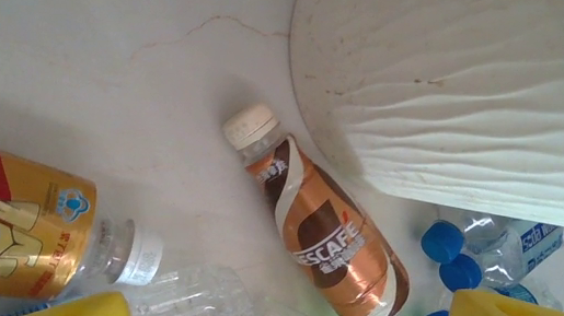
Q1. Between the red-and-gold bottle at pixel x=8, y=231 and the brown bottle at pixel x=331, y=243, which would max() with key set to pixel x return, the red-and-gold bottle at pixel x=8, y=231 or the brown bottle at pixel x=331, y=243?
1. the brown bottle
2. the red-and-gold bottle
A1. 1. the brown bottle

Q2. False or true: from the camera, it is false that the brown bottle at pixel x=331, y=243 is right of the red-and-gold bottle at pixel x=8, y=231?
1. false
2. true
A2. 1. false

